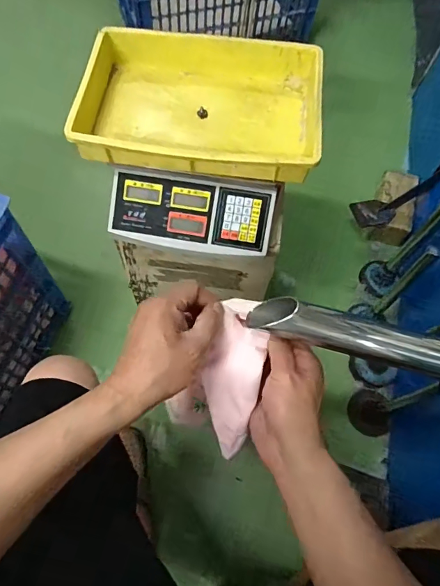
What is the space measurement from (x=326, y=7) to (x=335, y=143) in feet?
1.91

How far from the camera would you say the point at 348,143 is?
1914 millimetres

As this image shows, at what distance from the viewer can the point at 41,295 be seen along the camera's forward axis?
36.08 inches

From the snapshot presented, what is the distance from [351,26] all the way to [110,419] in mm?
2059

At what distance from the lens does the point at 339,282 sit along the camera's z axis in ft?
3.69

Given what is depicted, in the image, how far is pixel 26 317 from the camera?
2.881 ft

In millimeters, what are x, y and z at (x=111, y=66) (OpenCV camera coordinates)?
(-186, -389, 698)

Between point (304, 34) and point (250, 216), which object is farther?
point (304, 34)

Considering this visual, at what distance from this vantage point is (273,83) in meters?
0.69

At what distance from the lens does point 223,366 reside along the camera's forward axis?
413 millimetres

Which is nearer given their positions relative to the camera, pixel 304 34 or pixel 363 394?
pixel 363 394

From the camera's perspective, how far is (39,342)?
998 millimetres

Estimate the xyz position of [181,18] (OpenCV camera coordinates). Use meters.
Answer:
(-0.122, -0.867, 1.290)

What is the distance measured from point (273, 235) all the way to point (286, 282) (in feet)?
1.36

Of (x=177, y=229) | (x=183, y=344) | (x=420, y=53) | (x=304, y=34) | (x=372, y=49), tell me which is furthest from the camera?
(x=372, y=49)

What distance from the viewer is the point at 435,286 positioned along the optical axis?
41.90 inches

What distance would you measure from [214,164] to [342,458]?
741 millimetres

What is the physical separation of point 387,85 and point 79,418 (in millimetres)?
1980

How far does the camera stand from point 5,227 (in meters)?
0.70

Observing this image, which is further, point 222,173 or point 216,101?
point 216,101

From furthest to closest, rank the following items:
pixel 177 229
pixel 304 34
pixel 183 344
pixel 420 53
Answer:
pixel 420 53 > pixel 304 34 > pixel 177 229 > pixel 183 344

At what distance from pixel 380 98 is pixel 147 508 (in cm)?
184.3

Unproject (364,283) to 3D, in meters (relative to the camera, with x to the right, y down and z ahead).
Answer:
(0.379, -0.025, 1.096)
